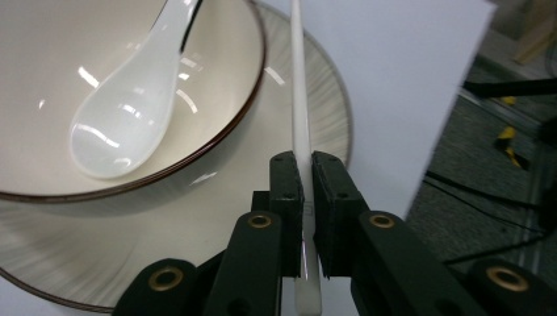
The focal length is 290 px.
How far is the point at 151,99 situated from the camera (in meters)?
0.132

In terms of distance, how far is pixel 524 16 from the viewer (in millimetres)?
1445

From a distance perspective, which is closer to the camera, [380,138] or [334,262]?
[334,262]

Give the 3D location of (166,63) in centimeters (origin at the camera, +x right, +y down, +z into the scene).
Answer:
(-5.1, -4.2, 12.9)

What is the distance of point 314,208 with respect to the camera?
0.308 ft

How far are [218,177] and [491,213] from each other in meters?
1.130

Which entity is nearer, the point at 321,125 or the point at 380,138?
the point at 321,125

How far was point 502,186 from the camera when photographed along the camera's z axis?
1.019m

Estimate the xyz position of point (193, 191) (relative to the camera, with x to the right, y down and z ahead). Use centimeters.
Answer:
(-4.3, 1.7, 14.7)

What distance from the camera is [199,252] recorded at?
0.441 feet

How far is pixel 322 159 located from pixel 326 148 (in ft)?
0.173

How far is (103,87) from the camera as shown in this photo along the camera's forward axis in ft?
0.433

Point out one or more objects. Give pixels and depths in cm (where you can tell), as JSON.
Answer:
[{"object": "plate", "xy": [315, 125]}, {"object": "bowl", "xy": [230, 86]}, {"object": "white ceramic spoon", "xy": [124, 111], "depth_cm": 13.4}, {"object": "white chopstick", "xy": [298, 99], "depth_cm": 13.2}]

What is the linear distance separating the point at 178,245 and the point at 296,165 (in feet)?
0.242

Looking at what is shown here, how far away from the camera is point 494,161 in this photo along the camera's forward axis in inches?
41.81

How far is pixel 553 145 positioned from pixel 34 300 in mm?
1568

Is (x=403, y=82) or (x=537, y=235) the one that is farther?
(x=537, y=235)

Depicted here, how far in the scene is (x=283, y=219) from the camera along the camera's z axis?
7.8cm
